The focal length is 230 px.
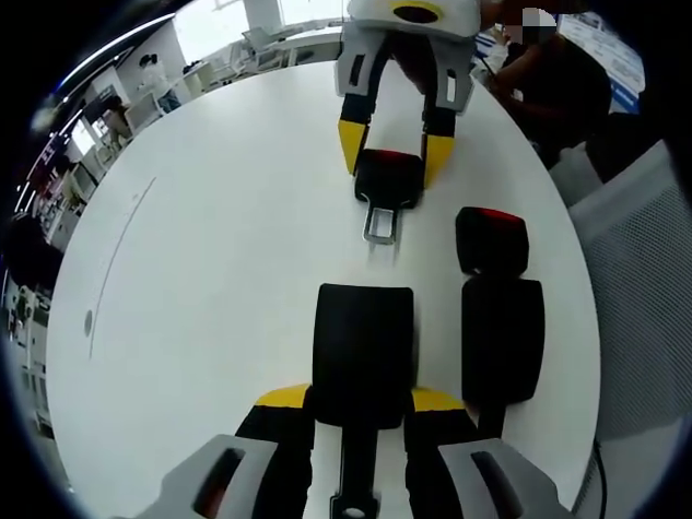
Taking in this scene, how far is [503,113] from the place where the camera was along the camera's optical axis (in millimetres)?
281

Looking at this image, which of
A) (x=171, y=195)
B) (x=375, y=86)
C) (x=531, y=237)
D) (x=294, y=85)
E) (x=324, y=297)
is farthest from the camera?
(x=294, y=85)

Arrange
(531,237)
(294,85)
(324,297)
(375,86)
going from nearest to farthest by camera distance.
(324,297)
(375,86)
(531,237)
(294,85)

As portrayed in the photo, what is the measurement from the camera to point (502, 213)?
13.5cm

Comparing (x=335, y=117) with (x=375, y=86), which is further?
(x=335, y=117)

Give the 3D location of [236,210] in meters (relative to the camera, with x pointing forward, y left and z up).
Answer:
(0.203, 0.105, 0.049)

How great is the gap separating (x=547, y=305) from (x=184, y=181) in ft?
1.391

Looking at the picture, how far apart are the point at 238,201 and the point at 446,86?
209 mm

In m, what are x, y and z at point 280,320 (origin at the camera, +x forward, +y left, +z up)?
(0.153, 0.046, -0.042)

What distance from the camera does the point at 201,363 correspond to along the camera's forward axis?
0.141 metres

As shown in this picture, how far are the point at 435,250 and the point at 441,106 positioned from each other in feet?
0.373

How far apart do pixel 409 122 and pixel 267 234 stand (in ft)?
0.722

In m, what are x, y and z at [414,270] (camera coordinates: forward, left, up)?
(0.162, -0.050, -0.008)

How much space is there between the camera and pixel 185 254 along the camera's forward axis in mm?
188

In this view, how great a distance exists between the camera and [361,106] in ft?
0.496

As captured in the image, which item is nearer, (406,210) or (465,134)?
(406,210)

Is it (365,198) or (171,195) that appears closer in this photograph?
(365,198)

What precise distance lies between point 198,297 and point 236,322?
4.8 cm

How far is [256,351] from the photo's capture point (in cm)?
14.4

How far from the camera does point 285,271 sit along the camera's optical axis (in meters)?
0.170

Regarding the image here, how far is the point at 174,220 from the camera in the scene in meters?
0.212

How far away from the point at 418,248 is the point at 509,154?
21.0 cm

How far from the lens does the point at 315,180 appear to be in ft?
0.688
